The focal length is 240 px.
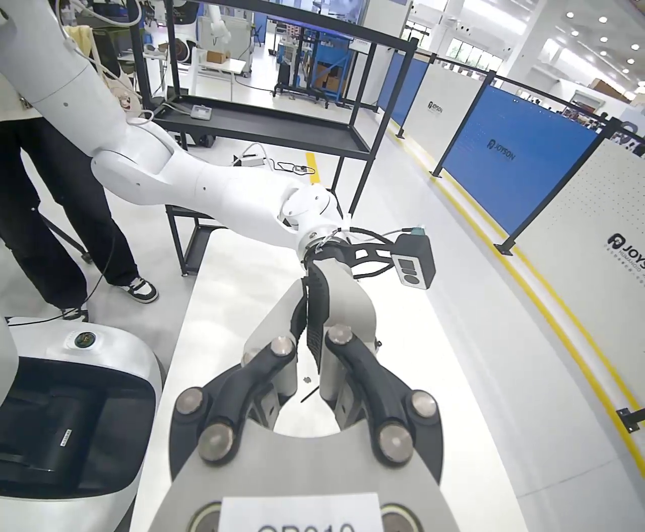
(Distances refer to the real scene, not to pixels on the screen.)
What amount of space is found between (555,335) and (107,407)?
88.50 inches

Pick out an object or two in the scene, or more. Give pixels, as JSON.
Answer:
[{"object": "tie", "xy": [309, 394]}]

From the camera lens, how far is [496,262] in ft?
6.05

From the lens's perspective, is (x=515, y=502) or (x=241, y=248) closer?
(x=515, y=502)

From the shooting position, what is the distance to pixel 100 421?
0.55m

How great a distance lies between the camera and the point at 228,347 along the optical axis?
44.6 cm

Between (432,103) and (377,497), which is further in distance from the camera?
(432,103)

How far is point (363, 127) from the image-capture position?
127.84 inches

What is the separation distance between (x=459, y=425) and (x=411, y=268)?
0.37 m

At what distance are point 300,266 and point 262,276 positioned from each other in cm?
10.1

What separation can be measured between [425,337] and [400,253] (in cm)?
37.5

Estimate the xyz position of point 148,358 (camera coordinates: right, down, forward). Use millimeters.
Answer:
(-422, 250, 631)

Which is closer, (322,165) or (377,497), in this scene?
(377,497)

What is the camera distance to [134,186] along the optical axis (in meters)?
0.34

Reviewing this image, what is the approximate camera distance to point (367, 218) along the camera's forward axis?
1.82 m

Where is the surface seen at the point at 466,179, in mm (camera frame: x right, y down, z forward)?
(1528, -820, 2307)

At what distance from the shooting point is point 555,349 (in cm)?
138.1

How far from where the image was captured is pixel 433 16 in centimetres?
327.6
